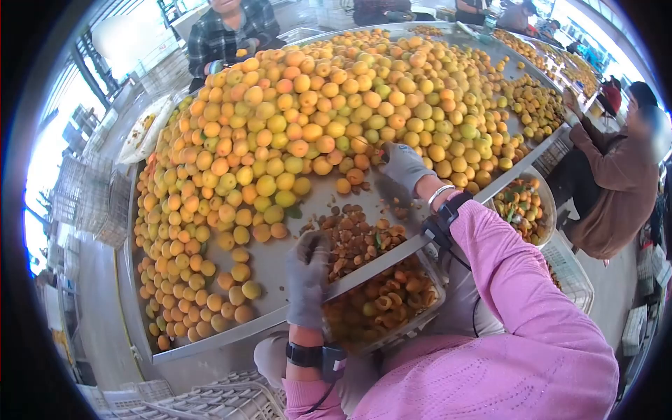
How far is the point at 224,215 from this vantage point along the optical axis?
0.421 m

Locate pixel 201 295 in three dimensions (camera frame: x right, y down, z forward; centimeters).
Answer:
(-36.2, 19.9, 38.7)

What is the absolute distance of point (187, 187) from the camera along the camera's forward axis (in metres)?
0.422

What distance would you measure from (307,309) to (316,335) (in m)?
0.049

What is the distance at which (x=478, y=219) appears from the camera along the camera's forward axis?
0.969ft

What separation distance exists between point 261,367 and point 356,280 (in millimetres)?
255

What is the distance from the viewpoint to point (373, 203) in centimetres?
49.1

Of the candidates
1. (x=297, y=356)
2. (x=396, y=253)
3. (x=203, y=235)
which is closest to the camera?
(x=297, y=356)

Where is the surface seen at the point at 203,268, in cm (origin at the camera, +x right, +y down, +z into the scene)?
(-36.6, 13.7, 41.5)

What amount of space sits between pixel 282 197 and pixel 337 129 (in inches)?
8.02

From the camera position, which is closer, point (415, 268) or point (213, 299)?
point (213, 299)

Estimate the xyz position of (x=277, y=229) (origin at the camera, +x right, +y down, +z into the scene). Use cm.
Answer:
(-16.5, 3.8, 44.6)

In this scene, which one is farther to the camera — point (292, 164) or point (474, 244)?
point (292, 164)

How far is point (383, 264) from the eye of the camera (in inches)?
15.54

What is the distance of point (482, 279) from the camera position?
264 millimetres

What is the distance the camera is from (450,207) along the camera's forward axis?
1.100ft

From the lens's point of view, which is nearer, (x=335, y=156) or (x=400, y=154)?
(x=400, y=154)

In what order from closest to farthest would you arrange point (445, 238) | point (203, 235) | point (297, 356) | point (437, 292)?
1. point (297, 356)
2. point (445, 238)
3. point (203, 235)
4. point (437, 292)

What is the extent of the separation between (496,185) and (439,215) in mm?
219

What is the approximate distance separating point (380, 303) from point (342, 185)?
1.066 feet

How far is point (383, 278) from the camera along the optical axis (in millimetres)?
563

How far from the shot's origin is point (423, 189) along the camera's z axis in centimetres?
37.1

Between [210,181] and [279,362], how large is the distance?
42.2 cm
